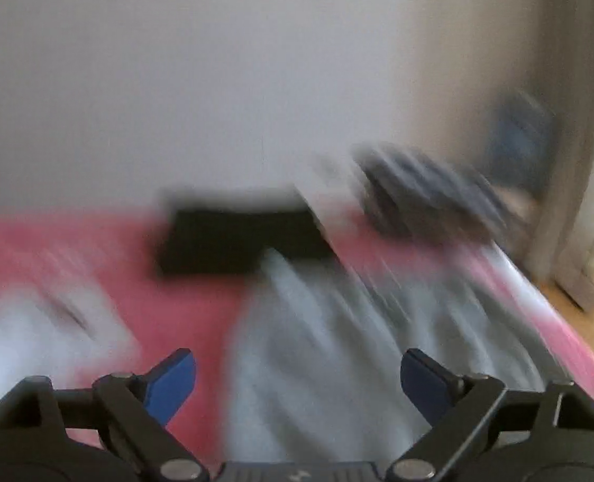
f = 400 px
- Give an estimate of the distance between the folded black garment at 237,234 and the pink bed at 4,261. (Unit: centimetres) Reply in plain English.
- The actual distance between the folded black garment at 237,234 and the pink bed at 4,261 is close to 46.0cm.
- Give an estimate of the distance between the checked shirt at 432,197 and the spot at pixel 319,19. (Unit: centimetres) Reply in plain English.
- The actual distance between the checked shirt at 432,197 and the spot at pixel 319,19 is close to 97.4cm.
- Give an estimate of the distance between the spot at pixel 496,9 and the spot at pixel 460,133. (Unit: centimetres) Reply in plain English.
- The actual distance between the spot at pixel 496,9 and the spot at pixel 460,133 is close to 59.1cm.
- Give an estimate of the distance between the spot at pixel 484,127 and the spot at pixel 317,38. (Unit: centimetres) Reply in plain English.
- The actual distance between the spot at pixel 484,127 and the spot at pixel 317,38 is close to 82.1cm.
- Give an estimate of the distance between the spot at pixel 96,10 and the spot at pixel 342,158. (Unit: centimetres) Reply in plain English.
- The actual distance between the spot at pixel 96,10 and the spot at pixel 342,158 is close to 111.4cm.
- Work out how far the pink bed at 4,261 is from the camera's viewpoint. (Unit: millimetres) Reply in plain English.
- The pink bed at 4,261 lies at roughly 609mm from the camera.
